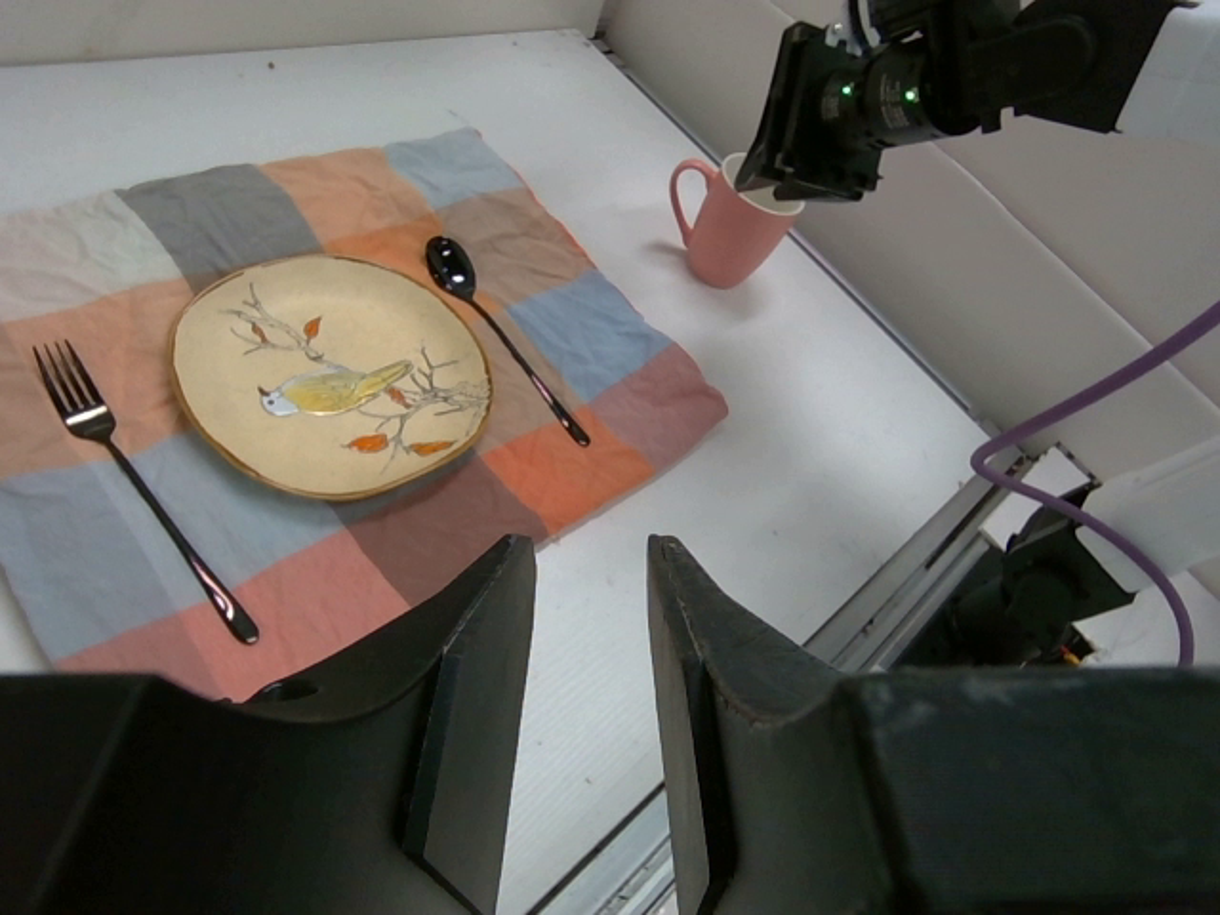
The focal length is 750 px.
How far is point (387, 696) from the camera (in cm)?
6.9
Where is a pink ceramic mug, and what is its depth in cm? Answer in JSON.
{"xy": [734, 233], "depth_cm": 66.1}
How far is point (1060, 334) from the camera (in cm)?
72.6
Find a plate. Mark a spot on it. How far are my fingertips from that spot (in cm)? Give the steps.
Where the fingertips would meet: at (586, 549), depth: about 14.9 cm
Plate: at (328, 372), depth: about 49.7 cm
Forward = object depth - fingertip depth = 49.7 - 14.9 = 34.8 cm
Right of the fingertips: about -18.6 cm
Down from the fingertips: about -8.0 cm
Distance = sqrt(forward^2 + right^2 + down^2) = sqrt(34.8^2 + (-18.6)^2 + (-8.0)^2) = 40.3 cm
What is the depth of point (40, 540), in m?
0.376
